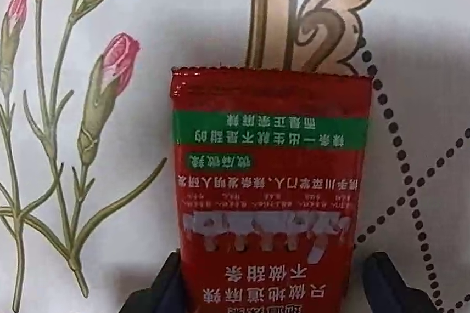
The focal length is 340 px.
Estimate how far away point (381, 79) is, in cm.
10.5
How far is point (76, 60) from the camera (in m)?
0.091
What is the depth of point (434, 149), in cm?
11.1
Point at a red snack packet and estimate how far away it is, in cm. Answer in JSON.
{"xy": [269, 146], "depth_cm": 8.8}
